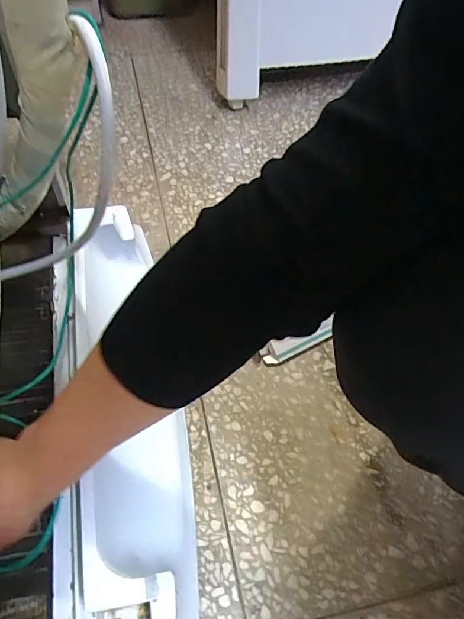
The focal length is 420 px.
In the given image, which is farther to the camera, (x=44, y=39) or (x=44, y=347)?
(x=44, y=347)

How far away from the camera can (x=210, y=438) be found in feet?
1.58

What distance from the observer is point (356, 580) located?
0.42 meters

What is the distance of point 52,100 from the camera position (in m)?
0.33

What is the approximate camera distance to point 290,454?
479mm

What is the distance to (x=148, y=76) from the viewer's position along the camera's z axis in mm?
856

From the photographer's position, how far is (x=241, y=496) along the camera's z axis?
449 millimetres

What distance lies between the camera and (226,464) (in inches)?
18.32

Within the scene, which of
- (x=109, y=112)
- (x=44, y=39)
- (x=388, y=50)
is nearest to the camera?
(x=388, y=50)

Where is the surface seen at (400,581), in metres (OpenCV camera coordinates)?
(0.167, 0.273, 0.420)

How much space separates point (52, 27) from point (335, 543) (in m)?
0.52

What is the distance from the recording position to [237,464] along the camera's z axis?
1.529 feet

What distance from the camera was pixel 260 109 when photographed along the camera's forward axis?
82.7cm

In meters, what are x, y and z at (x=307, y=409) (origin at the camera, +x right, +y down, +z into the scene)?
(0.090, 0.123, 0.509)

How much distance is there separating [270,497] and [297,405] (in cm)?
11.3

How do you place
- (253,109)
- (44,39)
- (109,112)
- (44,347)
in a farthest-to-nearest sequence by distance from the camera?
(253,109) → (44,347) → (109,112) → (44,39)

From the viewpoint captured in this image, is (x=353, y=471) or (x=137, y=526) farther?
(x=353, y=471)

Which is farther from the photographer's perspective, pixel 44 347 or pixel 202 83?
pixel 202 83

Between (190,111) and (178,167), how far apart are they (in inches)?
6.22

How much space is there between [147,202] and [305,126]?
0.37 meters

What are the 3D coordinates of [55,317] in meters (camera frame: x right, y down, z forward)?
(-0.204, 0.010, 0.463)

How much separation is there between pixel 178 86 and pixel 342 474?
30.46 inches

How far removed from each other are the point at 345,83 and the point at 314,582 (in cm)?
90.5
